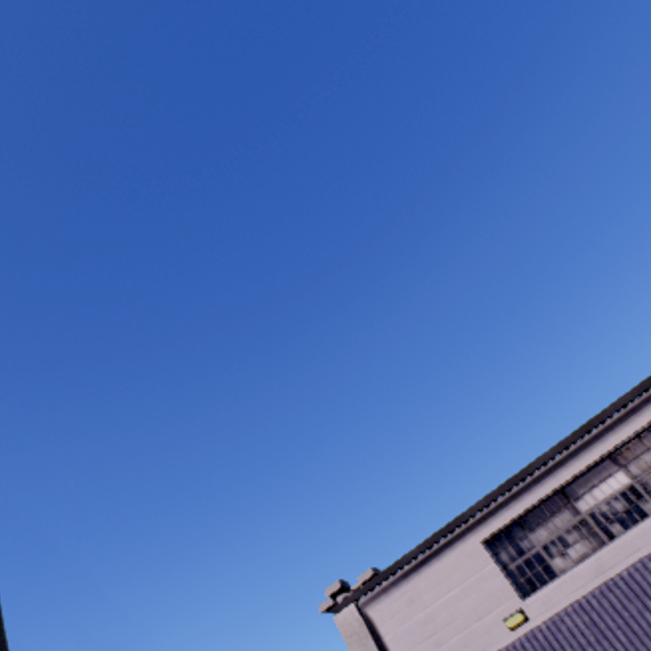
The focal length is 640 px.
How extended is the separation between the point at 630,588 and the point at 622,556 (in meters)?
0.61

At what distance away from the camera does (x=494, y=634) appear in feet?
48.1

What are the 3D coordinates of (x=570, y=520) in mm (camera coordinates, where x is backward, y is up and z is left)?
(-14961, -4336, -5199)

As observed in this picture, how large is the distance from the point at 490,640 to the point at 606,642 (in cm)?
227

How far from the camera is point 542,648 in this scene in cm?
1414

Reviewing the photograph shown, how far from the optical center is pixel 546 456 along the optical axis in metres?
15.4

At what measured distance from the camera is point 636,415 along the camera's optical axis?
15.0 meters

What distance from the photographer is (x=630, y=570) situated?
45.8ft

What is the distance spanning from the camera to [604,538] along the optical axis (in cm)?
1453

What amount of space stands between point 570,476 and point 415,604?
468cm

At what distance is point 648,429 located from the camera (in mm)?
14953

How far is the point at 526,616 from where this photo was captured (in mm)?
14414

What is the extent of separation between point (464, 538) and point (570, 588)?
2375mm

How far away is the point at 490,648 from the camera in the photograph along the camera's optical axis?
47.8 ft

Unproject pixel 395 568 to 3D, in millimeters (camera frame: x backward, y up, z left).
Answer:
(-16077, -6025, -1547)

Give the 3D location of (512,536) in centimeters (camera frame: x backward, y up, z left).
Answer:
(-1538, -488, -411)
